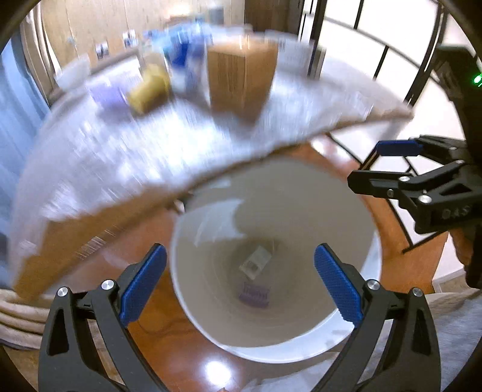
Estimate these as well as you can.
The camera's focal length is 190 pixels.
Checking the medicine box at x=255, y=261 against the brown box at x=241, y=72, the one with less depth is the brown box.
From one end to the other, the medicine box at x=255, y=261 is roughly 7.5cm.
